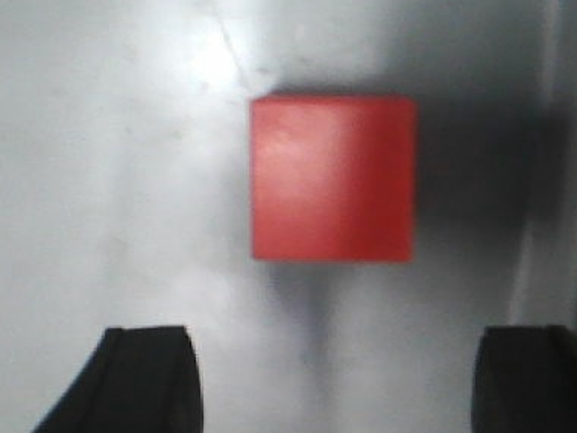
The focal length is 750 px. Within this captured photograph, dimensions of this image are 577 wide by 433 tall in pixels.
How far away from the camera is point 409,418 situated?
20.5 cm

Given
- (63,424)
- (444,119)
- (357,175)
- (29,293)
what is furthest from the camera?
(29,293)

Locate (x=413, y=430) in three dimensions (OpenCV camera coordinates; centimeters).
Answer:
(3.4, 5.7, 20.5)

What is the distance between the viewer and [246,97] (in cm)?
19.2

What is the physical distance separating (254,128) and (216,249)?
0.157 ft

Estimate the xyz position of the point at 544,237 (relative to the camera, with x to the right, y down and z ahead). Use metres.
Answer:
(0.065, 0.005, 0.191)

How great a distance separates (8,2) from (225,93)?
2.31 inches

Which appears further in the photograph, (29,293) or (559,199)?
(29,293)

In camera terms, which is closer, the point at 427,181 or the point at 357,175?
the point at 357,175

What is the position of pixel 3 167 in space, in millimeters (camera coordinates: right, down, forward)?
(-74, -13, 202)

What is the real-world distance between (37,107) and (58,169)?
17mm

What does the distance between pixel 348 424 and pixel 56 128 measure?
0.110 m

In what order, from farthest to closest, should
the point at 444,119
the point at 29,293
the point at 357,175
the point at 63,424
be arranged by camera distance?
the point at 29,293 > the point at 444,119 > the point at 357,175 > the point at 63,424

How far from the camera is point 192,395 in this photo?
0.113 metres

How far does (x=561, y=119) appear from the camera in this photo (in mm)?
184

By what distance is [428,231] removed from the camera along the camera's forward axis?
0.194 metres

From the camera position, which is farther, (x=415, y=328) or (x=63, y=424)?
(x=415, y=328)

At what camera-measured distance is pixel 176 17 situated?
0.189 meters

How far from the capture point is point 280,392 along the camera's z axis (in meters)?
0.207

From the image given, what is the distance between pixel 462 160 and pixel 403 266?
32 millimetres

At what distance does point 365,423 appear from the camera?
8.13 inches

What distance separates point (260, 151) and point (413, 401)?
0.084 meters

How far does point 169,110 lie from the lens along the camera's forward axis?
195 millimetres
